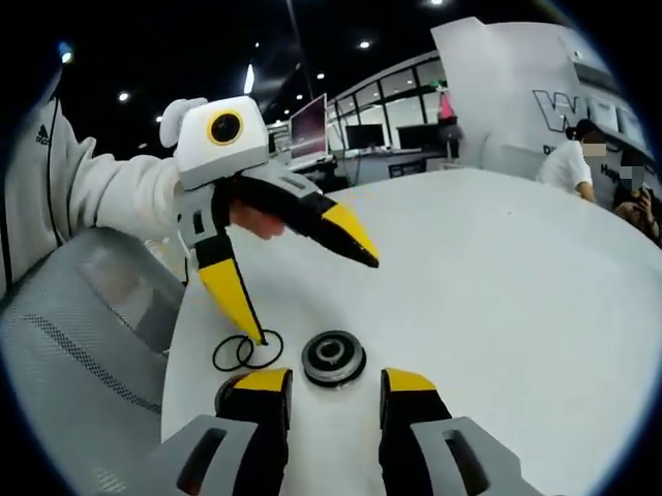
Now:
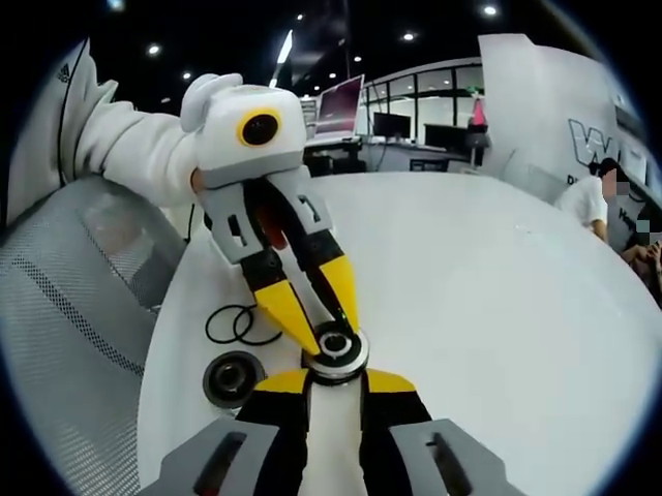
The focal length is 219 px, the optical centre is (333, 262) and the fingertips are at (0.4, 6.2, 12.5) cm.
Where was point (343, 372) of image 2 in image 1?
[341, 373]
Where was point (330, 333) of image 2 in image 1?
[326, 341]
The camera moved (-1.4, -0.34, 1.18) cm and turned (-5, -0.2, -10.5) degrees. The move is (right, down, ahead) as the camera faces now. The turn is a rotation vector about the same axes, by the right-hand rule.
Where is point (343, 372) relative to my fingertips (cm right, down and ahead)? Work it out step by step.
Match in image 1: (341, 373)
Lens distortion: too large to triangulate
Estimated depth ≈ 11.2 cm
Right of the camera ≈ 0.6 cm
Down from the camera ≈ 6.2 cm
From the fingertips = (right, down, depth) - fingertips = (0.6, 6.2, 11.2) - (0.4, 6.2, 12.5) = (0.2, 0.0, -1.3) cm
Between the fingers? yes
